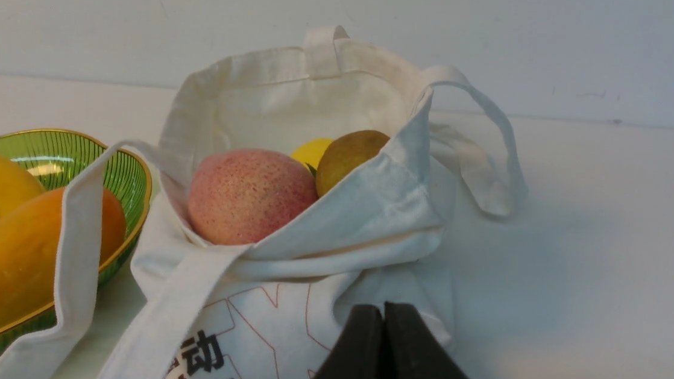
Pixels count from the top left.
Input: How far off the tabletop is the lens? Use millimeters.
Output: 253 millimetres
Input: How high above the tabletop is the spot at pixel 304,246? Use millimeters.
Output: 85 millimetres
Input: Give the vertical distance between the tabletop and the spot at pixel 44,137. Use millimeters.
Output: 41 millimetres
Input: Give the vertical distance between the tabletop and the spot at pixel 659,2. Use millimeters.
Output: 118 millimetres
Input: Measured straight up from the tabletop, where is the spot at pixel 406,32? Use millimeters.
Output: 80 millimetres
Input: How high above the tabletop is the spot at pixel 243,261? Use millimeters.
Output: 81 millimetres
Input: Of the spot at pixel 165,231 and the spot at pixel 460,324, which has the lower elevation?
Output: The spot at pixel 460,324
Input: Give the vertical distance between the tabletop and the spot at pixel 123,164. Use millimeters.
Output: 36 millimetres
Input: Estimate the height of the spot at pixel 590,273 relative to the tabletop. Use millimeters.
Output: 0 millimetres
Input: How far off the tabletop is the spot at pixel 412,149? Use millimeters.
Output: 125 millimetres
